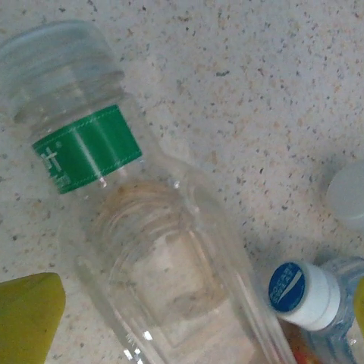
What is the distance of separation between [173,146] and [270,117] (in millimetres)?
61

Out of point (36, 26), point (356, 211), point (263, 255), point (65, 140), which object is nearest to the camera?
point (65, 140)

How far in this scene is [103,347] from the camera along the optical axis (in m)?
0.148

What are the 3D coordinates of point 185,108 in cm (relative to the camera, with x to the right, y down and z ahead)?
(0.2, -3.8, 15.1)

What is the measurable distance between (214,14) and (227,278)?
0.469 ft

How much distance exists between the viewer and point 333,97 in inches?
7.06

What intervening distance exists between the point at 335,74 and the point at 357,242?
0.116 m

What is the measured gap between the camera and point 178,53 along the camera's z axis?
0.148m

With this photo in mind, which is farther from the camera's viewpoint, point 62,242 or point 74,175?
point 62,242

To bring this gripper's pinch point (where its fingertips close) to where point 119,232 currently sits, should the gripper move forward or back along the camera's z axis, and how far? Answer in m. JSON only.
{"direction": "forward", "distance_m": 0.051}

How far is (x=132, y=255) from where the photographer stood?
5.81 inches

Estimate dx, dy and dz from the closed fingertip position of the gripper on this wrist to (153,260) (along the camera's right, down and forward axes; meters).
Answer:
(-0.022, 0.006, 0.058)

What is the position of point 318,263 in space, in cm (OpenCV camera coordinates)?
(9.0, 5.3, 18.7)

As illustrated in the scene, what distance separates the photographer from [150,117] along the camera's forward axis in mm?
146

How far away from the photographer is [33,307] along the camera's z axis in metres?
0.083

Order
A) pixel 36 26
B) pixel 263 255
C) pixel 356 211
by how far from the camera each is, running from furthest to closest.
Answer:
pixel 263 255
pixel 356 211
pixel 36 26

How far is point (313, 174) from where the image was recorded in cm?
18.0

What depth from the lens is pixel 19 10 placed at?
0.414ft

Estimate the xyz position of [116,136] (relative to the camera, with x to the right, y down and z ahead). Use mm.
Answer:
(-21, -15, 98)

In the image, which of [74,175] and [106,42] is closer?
[74,175]

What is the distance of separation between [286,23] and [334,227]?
0.430 ft

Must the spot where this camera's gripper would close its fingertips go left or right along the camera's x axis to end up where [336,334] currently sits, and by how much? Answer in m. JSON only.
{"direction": "right", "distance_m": 0.068}

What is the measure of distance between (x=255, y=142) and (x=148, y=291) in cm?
9.9

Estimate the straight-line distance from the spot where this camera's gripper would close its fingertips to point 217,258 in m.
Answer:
0.072

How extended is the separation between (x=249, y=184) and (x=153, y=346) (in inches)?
3.97

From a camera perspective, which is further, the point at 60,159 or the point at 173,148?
the point at 173,148

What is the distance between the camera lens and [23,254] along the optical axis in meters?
0.134
